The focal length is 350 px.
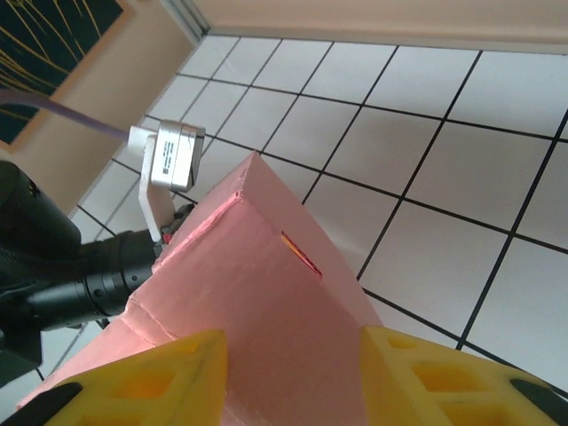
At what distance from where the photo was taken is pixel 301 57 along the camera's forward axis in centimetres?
51.9

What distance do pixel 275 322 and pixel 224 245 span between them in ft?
0.09

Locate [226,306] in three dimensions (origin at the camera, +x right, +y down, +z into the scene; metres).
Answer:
(-0.017, 0.027, 0.106)

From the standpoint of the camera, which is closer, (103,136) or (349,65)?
(349,65)

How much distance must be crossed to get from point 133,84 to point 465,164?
2.005 feet

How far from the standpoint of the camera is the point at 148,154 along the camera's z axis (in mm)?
213

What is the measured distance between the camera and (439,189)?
338mm

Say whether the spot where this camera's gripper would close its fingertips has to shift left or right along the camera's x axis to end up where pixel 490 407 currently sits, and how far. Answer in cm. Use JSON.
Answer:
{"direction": "right", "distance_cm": 3.2}

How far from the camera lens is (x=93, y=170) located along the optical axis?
633 mm

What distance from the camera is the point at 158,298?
0.10m

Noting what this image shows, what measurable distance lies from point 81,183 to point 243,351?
642mm

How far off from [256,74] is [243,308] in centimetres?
51.1

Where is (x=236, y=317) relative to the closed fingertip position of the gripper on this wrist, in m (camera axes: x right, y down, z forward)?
(-0.016, -0.004, 0.013)

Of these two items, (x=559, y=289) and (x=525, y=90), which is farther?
(x=525, y=90)

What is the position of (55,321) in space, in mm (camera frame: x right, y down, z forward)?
(-155, 71, 235)

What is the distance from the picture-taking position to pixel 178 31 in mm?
709

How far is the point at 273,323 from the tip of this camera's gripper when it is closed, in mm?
16

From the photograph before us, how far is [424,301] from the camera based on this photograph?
300 millimetres

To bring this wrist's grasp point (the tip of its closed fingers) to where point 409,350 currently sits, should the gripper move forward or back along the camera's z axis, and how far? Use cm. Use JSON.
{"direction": "back", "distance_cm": 1.8}

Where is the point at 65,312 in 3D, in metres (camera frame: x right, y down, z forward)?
(-0.145, 0.064, 0.231)

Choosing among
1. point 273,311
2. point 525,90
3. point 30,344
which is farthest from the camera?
point 525,90

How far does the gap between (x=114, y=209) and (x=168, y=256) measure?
0.51 m

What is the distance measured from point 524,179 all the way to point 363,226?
148mm

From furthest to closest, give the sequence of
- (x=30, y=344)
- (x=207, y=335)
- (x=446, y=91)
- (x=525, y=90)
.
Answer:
(x=446, y=91) > (x=525, y=90) > (x=30, y=344) > (x=207, y=335)

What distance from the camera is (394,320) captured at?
0.30 m

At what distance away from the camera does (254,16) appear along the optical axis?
61.2 cm

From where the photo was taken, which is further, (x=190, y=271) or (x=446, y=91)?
(x=446, y=91)
